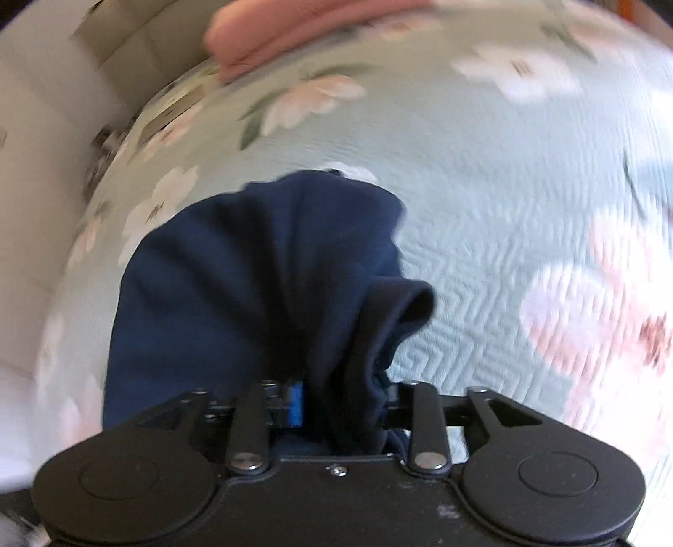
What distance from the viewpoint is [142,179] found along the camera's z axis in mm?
505

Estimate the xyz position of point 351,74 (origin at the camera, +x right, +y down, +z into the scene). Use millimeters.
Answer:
(17, -358, 424)

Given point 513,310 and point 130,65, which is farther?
point 130,65

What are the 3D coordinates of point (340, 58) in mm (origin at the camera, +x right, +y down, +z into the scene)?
(-1, -452, 482)

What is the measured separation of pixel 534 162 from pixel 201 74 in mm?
1118

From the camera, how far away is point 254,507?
0.042m

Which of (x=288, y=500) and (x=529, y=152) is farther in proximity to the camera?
(x=529, y=152)

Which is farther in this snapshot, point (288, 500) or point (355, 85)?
point (355, 85)

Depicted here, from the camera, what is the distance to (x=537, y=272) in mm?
184

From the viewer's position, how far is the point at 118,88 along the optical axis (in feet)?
3.037

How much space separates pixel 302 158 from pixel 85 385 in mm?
384

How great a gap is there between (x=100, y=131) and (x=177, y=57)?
72.4 cm

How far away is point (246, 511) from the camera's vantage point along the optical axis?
4.1cm

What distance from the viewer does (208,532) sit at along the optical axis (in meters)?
0.035

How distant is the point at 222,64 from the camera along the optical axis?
0.632 m

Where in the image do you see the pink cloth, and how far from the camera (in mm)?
[269, 30], 567 mm

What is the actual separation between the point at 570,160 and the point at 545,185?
54 mm

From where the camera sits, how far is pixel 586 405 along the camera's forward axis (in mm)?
135

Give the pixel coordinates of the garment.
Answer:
[252,274]
